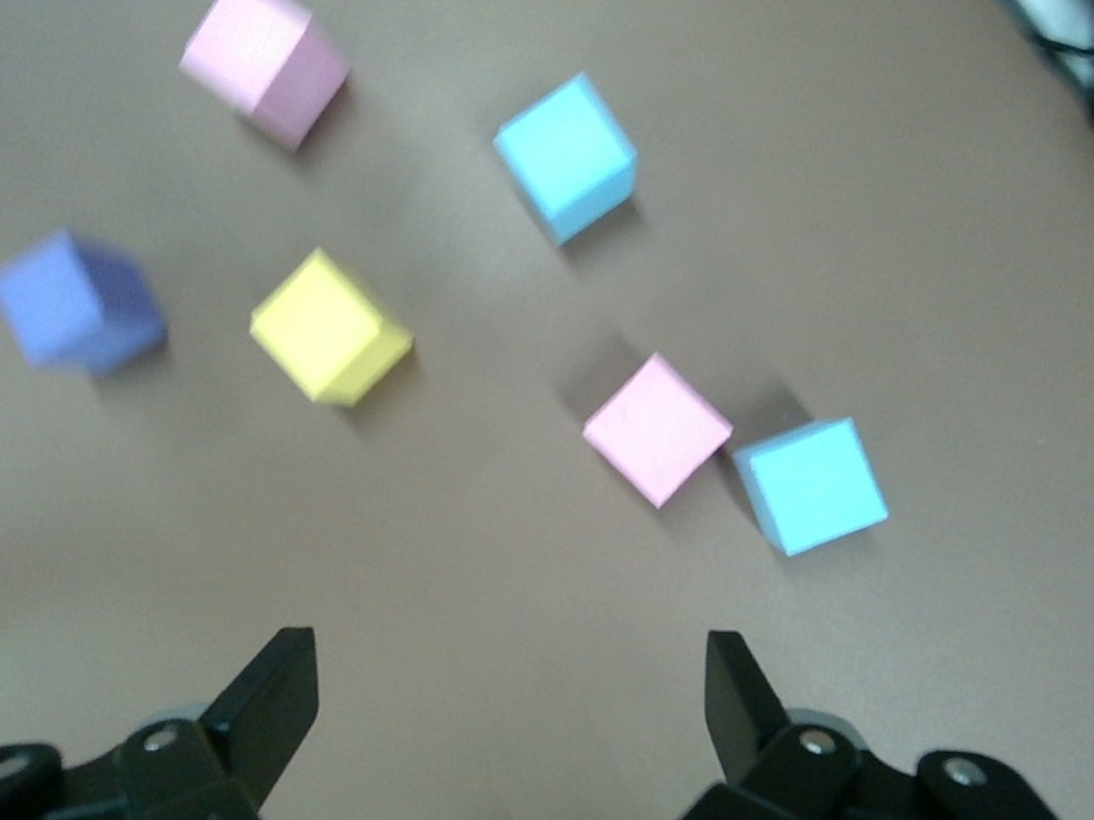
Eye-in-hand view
Q: How wide is the pink cube at (655, 427) from the gripper's point of view in centimeters? Return JSON.
A: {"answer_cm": 6.2}
Q: How wide is the yellow cube at (329, 333) from the gripper's point of view in centimeters? Return JSON.
A: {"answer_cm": 8.5}
Q: How far does the yellow cube at (329, 333) lie from the point of view of this shot in centimeters? Return JSON.
A: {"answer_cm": 39.8}
Q: Estimate the real-world distance between the pink cube at (655, 427) and the purple cube at (77, 306). (in centimeters) Return JSON.
A: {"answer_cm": 37.0}
